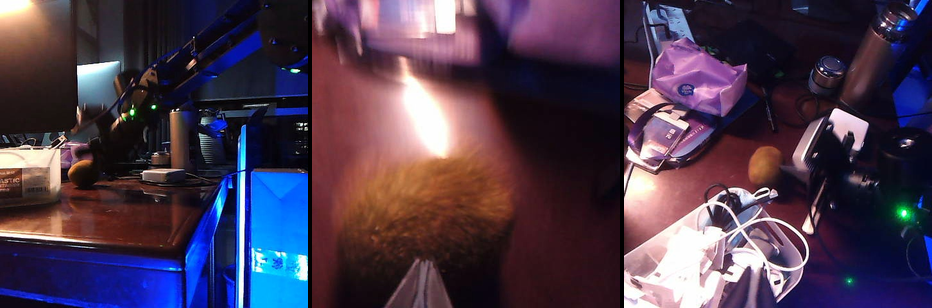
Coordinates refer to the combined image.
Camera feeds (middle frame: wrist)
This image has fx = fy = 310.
Sighting down the gripper, is the kiwi at 427,212 within 20 mm of that line? Answer yes or no.
No
how far till the fingertips are even with the kiwi at 427,212
In mm, please. Digits only.
52
